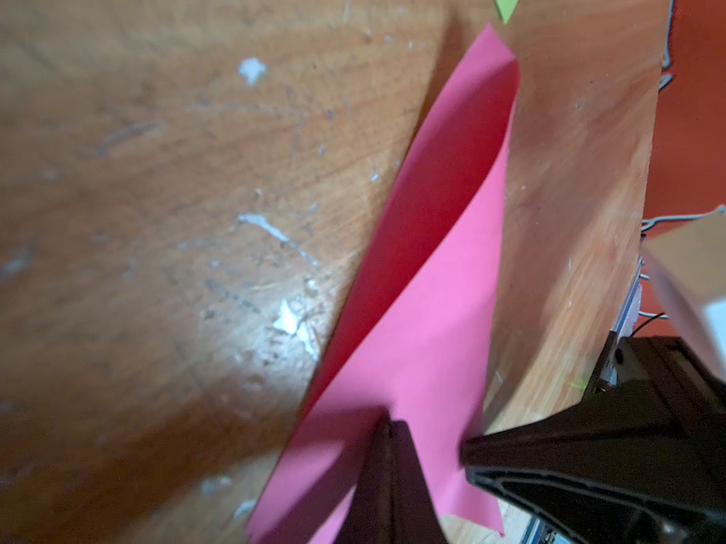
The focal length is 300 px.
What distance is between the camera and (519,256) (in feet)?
0.488

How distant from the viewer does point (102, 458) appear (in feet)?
0.180

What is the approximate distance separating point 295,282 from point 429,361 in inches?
2.27

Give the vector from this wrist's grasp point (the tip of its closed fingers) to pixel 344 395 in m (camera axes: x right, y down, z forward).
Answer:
(-0.013, -0.017, -0.012)

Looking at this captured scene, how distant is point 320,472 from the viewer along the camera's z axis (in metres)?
0.085

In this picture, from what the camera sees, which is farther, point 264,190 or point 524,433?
point 524,433

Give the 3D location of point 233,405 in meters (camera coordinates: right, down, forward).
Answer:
(-0.027, 0.026, 0.067)

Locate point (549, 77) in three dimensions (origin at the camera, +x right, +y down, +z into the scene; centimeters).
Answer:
(9.0, -8.7, 13.7)

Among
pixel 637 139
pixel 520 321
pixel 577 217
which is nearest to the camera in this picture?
pixel 520 321

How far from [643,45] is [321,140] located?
13.86 inches

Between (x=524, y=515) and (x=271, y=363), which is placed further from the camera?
(x=524, y=515)

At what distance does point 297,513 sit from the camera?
0.083m

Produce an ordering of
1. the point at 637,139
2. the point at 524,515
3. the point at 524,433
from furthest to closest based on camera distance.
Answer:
the point at 637,139 → the point at 524,515 → the point at 524,433

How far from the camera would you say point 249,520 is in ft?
0.245

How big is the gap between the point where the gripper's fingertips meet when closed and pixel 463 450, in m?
0.064

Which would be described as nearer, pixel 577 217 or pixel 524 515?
pixel 577 217

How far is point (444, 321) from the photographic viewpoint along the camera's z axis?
105mm

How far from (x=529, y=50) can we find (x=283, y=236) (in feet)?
0.424

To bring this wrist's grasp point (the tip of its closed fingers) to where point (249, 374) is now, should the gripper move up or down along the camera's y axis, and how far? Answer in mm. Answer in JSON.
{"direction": "up", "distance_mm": 28}

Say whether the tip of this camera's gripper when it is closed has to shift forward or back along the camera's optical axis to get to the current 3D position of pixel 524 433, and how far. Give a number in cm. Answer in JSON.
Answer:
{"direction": "forward", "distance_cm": 2.7}

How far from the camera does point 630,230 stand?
13.69 inches

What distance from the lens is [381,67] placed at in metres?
0.075

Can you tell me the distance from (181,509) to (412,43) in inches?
4.50

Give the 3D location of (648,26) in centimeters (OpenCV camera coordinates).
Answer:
(25.7, -20.7, 24.7)

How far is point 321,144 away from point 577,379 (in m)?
0.338

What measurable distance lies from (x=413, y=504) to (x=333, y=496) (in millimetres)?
35

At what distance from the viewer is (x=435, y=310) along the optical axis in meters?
0.100
